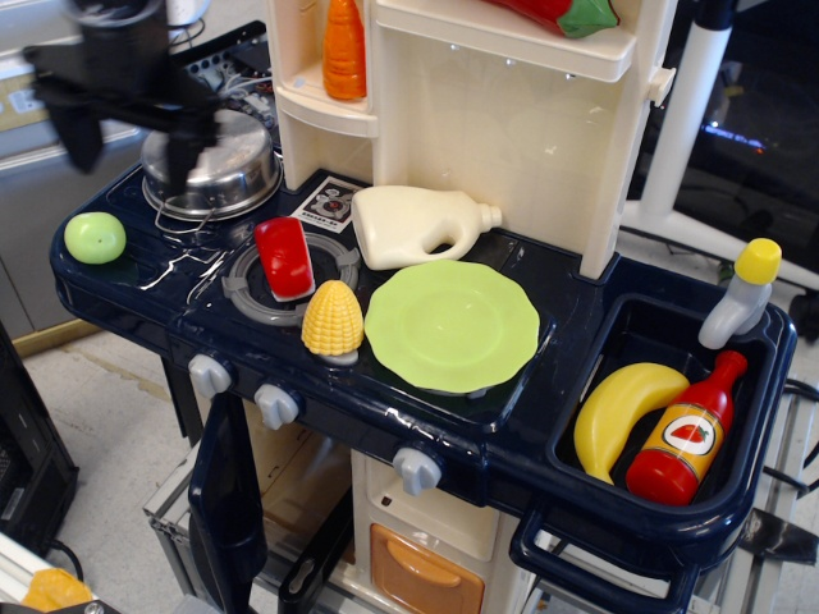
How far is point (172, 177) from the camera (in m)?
0.424
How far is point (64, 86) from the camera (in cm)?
39.5
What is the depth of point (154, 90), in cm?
38.8
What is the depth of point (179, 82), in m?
0.394
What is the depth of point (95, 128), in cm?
43.3
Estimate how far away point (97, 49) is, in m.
0.365
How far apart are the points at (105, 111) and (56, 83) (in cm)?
2.6
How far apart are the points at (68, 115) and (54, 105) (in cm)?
0.8
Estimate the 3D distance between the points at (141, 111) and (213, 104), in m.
0.042
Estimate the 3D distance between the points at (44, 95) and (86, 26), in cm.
6.5
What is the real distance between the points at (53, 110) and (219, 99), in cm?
8.7
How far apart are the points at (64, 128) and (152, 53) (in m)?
0.069
